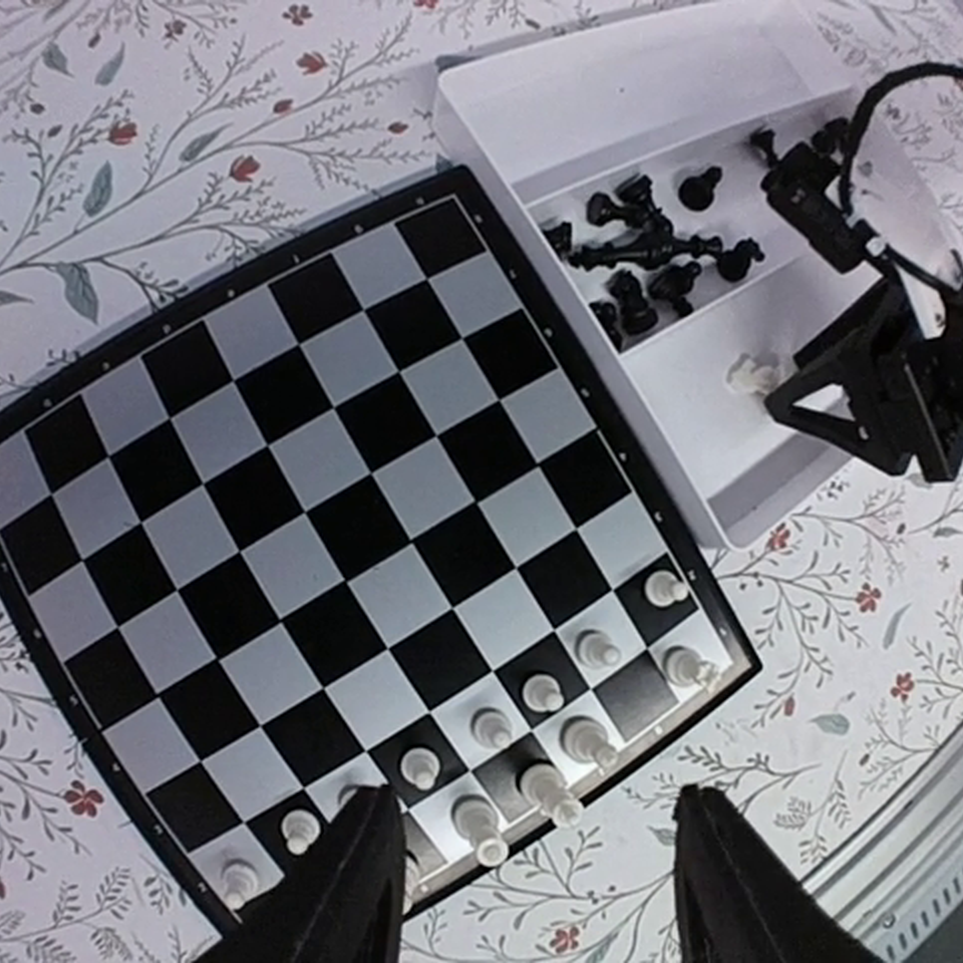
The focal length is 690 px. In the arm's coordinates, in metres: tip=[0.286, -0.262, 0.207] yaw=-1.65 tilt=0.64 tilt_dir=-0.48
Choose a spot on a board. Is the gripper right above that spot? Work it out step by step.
Board: pixel (291, 532)
Where the gripper would land: (416, 659)
Error right in the picture ≈ -0.051 m
Error up in the picture ≈ 0.051 m
Picture right, in the arm's axes = (cos(yaw), sin(yaw)) = (cos(-1.65), sin(-1.65)) = (-0.079, -0.997)
Picture up, in the arm's axes = (-sin(yaw), cos(yaw)) = (0.997, -0.079)
Move = error right · picture right + error up · picture up = -0.051 · (-0.079, -0.997) + 0.051 · (0.997, -0.079) = (0.055, 0.047) m
New position = tip + move = (0.286, -0.262) + (0.055, 0.047) = (0.341, -0.215) m
Length of the move = √(0.055² + 0.047²) = 0.072 m
Lined up (within 0.02 m)? 0.072 ≥ 0.02, so no
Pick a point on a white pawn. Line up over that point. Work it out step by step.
White pawn: pixel (474, 817)
Where the gripper would land: (416, 659)
Error right in the picture ≈ 0.022 m
Error up in the picture ≈ -0.068 m
Picture right, in the arm's axes = (cos(yaw), sin(yaw)) = (cos(-1.65), sin(-1.65)) = (-0.079, -0.997)
Picture up, in the arm's axes = (-sin(yaw), cos(yaw)) = (0.997, -0.079)
Move = error right · picture right + error up · picture up = 0.022 · (-0.079, -0.997) + (-0.068) · (0.997, -0.079) = (-0.070, -0.017) m
New position = tip + move = (0.286, -0.262) + (-0.070, -0.017) = (0.216, -0.279) m
Length of the move = √((-0.070)² + (-0.017)²) = 0.072 m
Lined up to begin with (within 0.02 m)? 0.072 ≥ 0.02, so no
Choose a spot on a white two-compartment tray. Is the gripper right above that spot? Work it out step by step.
White two-compartment tray: pixel (657, 95)
Where the gripper would land: (416, 659)
Error right in the picture ≈ 0.126 m
Error up in the picture ≈ 0.304 m
Picture right, in the arm's axes = (cos(yaw), sin(yaw)) = (cos(-1.65), sin(-1.65)) = (-0.079, -0.997)
Picture up, in the arm's axes = (-sin(yaw), cos(yaw)) = (0.997, -0.079)
Move = error right · picture right + error up · picture up = 0.126 · (-0.079, -0.997) + 0.304 · (0.997, -0.079) = (0.293, -0.150) m
New position = tip + move = (0.286, -0.262) + (0.293, -0.150) = (0.579, -0.412) m
Length of the move = √(0.293² + (-0.150)²) = 0.329 m
Lined up (within 0.02 m)? 0.329 ≥ 0.02, so no
